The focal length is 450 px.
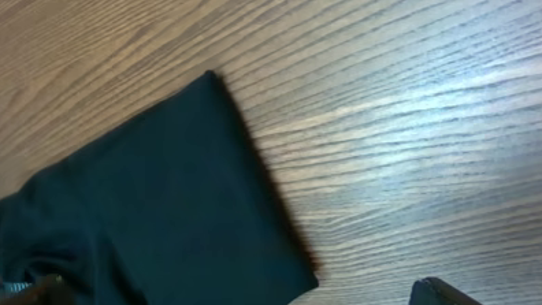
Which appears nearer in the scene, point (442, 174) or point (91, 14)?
point (442, 174)

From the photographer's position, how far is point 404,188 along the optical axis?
0.977 feet

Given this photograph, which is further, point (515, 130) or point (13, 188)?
point (13, 188)

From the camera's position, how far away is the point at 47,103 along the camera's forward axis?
442 millimetres

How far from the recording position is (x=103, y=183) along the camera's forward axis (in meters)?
0.387

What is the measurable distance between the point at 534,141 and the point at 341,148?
0.114 metres

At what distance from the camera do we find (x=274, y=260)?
0.317 meters

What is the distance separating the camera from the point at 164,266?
0.361 meters

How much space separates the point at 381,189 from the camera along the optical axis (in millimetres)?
304

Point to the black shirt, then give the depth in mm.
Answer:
(153,222), 362 mm

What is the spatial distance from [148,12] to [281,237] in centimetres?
22.4

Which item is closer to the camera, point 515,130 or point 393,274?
point 515,130

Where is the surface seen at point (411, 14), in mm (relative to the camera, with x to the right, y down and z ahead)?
(90, -89, 290)

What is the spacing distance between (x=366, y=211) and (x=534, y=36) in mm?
145

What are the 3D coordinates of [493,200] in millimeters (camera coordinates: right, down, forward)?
(133, 29, 276)

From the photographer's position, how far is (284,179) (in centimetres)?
33.4

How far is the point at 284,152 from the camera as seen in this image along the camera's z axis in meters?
0.333

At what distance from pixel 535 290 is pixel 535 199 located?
0.175 ft
